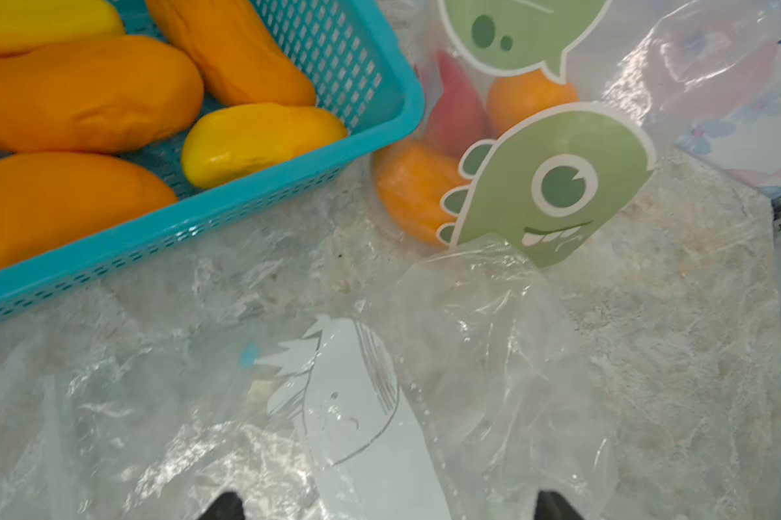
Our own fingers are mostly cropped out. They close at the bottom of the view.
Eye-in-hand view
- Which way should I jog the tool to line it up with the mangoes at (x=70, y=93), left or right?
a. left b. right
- a
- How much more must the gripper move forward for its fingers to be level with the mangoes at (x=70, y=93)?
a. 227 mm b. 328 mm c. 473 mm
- a
